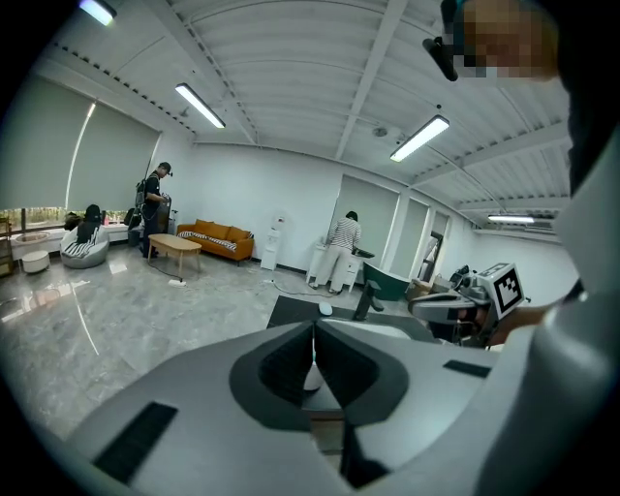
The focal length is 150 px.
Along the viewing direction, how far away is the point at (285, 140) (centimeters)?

Its depth is about 275.3 centimeters.

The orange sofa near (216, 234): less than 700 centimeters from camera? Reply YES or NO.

YES

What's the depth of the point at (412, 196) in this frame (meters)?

Close to 3.140 meters.

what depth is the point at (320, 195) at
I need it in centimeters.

310.7 centimeters or so.

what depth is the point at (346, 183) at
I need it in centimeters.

The depth is 314.5 centimeters.

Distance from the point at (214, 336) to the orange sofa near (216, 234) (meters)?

Looks like 2.491 meters.

